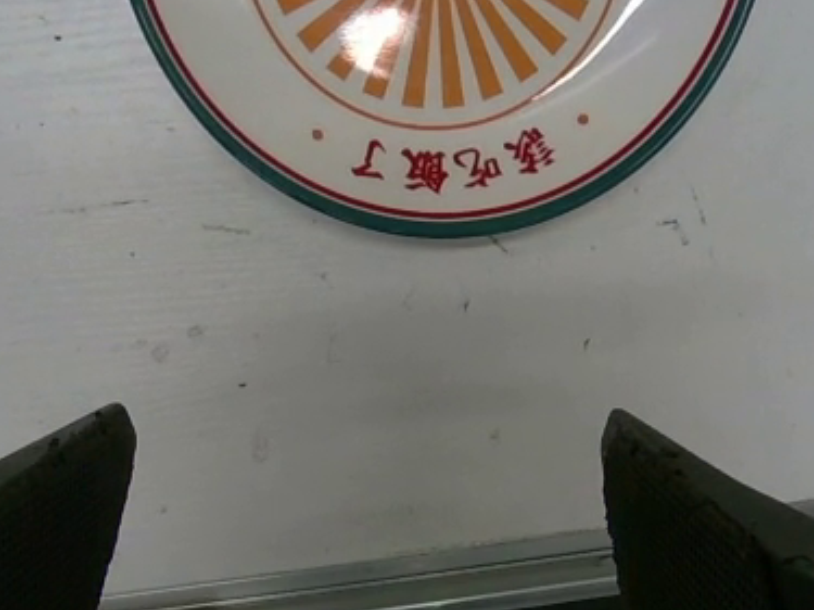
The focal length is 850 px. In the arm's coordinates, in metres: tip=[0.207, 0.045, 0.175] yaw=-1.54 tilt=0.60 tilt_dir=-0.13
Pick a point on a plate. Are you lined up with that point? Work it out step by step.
Plate: pixel (446, 16)
Going straight down, the gripper lands at: (333, 247)
Offset right in the image ~ 0.037 m
Offset up in the image ~ 0.078 m
Image right, in the arm's axes = (cos(yaw), sin(yaw)) = (cos(-1.54), sin(-1.54)) = (0.031, -1.000)
Image up, in the arm's axes = (-sin(yaw), cos(yaw)) = (1.000, 0.031)
Move = offset right * image right + offset up * image up = 0.037 * (0.031, -1.000) + 0.078 * (1.000, 0.031) = (0.079, -0.035) m
New position = tip + move = (0.207, 0.045) + (0.079, -0.035) = (0.286, 0.010) m
Distance to move = sqrt(0.079**2 + (-0.035)**2) = 0.086 m
Lined up (within 0.02 m)? 0.086 >= 0.02, so no
